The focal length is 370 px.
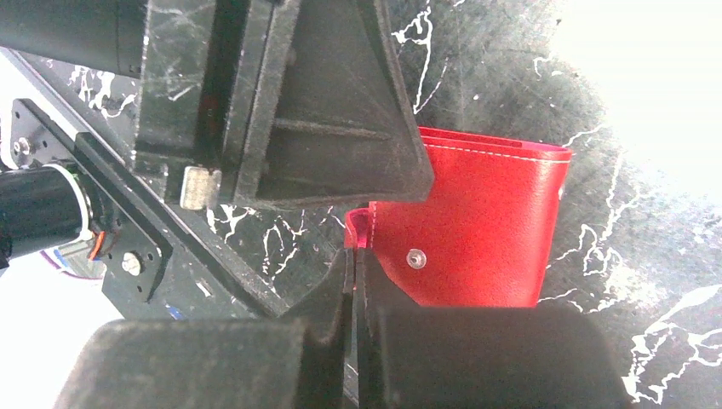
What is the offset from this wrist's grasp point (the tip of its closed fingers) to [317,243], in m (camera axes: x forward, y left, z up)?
(0.059, 0.023, -0.001)

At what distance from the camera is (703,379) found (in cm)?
14.0

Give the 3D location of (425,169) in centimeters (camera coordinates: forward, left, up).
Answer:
(13.7, -2.4, 1.5)

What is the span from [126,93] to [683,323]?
32.5 centimetres

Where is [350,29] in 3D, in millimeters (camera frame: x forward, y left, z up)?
(98, 3, 48)

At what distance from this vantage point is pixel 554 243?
15.1cm

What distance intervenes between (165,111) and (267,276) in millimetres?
178

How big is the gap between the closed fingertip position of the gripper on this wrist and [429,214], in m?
0.034

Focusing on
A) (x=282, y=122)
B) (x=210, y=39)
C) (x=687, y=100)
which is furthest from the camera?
(x=687, y=100)

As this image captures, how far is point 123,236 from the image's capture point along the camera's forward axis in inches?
11.51

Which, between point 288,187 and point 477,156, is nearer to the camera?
point 288,187

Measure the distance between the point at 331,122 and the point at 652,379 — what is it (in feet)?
0.534

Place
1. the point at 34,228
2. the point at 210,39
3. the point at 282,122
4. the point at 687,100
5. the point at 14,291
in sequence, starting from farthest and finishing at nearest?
the point at 14,291 → the point at 34,228 → the point at 687,100 → the point at 282,122 → the point at 210,39

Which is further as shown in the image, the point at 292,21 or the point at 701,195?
the point at 701,195

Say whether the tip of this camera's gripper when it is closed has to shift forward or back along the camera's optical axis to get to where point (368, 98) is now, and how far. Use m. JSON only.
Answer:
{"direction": "back", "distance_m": 0.039}

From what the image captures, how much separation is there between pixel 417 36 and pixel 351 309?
0.390 ft

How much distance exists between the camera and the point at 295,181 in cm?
10.9

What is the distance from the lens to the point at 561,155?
0.129 metres

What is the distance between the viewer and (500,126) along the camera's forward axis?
0.486ft

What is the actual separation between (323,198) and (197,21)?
0.059m

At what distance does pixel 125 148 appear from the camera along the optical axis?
0.875 feet

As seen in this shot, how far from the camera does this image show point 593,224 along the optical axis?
0.467 ft

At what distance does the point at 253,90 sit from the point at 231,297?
8.40 inches

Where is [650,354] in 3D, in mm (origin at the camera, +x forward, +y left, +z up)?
(145, -115, -58)

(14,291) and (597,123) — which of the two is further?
(14,291)

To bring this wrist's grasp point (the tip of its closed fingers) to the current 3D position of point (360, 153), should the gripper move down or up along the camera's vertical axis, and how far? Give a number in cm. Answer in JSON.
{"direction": "up", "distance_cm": 3.7}

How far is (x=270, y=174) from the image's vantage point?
0.103m
